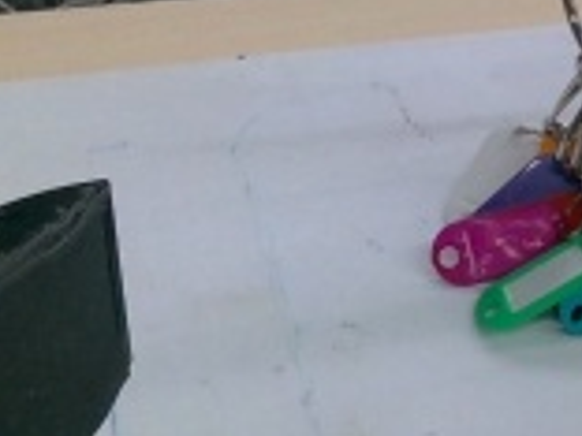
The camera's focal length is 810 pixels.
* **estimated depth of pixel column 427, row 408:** 23.8cm
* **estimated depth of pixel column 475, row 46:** 35.9cm
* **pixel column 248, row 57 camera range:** 35.4cm
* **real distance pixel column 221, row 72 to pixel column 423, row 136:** 9.0cm
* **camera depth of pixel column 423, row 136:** 31.8cm
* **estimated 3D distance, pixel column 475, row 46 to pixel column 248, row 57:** 10.2cm
